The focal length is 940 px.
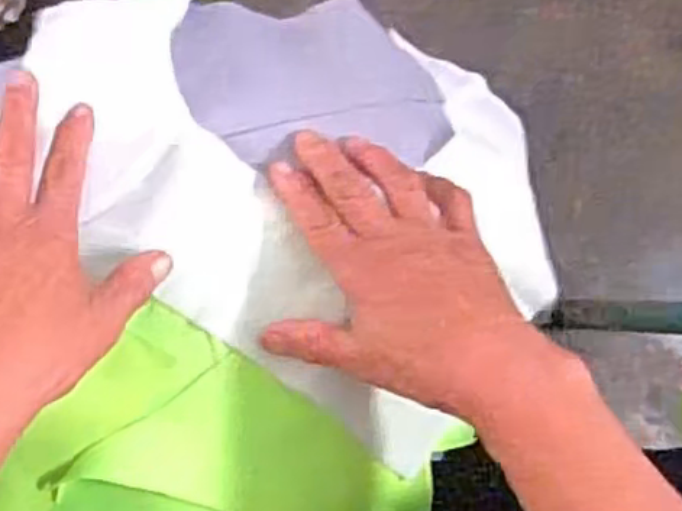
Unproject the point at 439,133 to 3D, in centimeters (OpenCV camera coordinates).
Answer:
(5.2, -6.6, 54.3)

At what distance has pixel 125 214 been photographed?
0.468 metres

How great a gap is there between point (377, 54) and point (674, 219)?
28.00 inches

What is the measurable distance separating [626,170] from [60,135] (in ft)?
2.924

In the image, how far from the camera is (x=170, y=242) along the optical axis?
0.474 meters

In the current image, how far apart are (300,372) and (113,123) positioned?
0.158 meters

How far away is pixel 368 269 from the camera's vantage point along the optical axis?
0.452 metres

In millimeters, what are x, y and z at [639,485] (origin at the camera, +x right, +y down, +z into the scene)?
(124, 98, 411)

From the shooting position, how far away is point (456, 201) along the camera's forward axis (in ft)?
1.609

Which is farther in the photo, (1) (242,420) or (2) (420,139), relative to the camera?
(2) (420,139)

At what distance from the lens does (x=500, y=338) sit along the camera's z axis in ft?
1.432

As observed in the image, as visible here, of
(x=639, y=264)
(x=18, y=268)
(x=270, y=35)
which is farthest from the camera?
(x=639, y=264)

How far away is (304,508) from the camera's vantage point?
0.490 metres

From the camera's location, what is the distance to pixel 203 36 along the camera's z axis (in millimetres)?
507

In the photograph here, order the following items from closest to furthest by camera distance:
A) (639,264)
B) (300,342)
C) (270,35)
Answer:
1. (300,342)
2. (270,35)
3. (639,264)

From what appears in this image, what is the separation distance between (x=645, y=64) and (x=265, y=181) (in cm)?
78.4

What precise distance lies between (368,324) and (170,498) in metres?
0.137

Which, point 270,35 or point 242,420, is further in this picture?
point 270,35

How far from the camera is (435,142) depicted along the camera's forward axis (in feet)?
1.774

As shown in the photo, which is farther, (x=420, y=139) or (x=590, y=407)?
(x=420, y=139)

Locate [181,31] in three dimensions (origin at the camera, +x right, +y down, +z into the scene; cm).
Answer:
(-8.5, -11.6, 49.7)

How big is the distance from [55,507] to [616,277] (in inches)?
36.67

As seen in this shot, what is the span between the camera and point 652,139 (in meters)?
1.170
